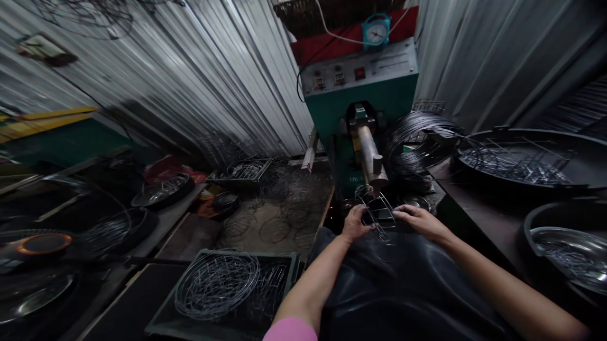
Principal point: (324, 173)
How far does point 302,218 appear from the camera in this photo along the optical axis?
1.133 meters

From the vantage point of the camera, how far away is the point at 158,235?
3.249 feet

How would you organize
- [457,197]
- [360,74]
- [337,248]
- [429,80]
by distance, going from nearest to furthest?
[337,248] < [360,74] < [457,197] < [429,80]

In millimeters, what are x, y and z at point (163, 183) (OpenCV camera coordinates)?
(-1398, 112, 1304)

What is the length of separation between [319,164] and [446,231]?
3.615 feet

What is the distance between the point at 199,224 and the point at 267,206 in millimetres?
509

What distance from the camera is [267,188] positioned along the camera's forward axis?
1402 mm

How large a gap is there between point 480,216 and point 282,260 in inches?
33.48

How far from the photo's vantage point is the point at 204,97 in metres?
1.116

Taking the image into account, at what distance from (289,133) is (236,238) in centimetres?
123.9

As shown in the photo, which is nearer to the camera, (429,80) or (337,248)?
(337,248)

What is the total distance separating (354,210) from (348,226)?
0.063m

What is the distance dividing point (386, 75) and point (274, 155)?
4.259 ft

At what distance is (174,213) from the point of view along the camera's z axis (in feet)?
3.764

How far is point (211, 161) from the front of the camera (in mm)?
1458

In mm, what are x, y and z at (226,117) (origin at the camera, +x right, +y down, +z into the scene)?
(-817, -622, 1251)

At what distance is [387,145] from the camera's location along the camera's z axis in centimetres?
52.4

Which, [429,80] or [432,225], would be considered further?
[429,80]

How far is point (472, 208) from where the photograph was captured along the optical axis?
1.801 feet

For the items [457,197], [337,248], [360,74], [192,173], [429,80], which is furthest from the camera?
[192,173]

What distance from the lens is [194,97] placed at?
111.2 centimetres

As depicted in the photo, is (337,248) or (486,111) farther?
(486,111)

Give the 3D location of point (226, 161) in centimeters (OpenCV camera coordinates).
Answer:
(-95.3, -15.2, 146.3)
